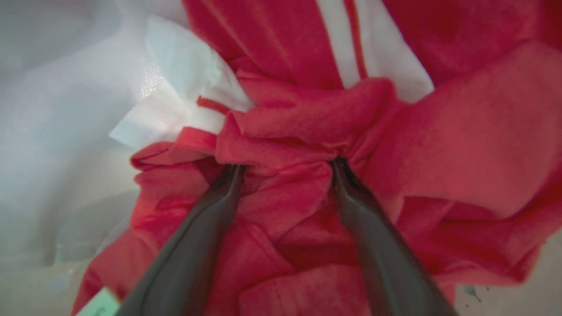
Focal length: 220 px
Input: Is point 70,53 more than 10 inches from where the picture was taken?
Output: nope
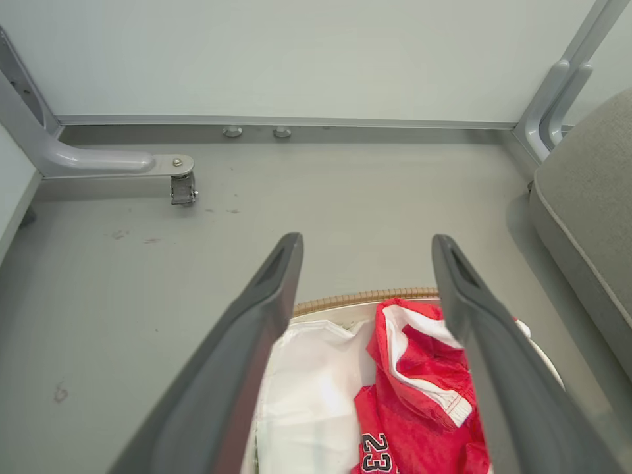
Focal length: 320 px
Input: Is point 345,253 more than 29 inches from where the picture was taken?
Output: nope
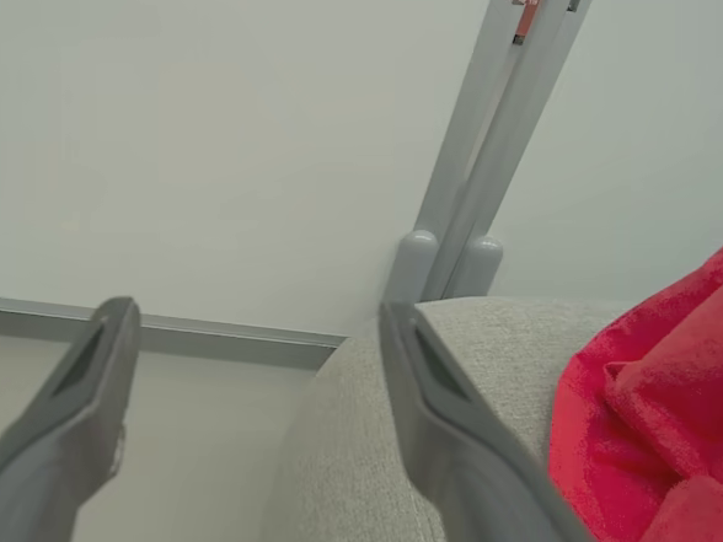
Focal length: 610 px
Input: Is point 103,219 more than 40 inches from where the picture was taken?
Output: nope
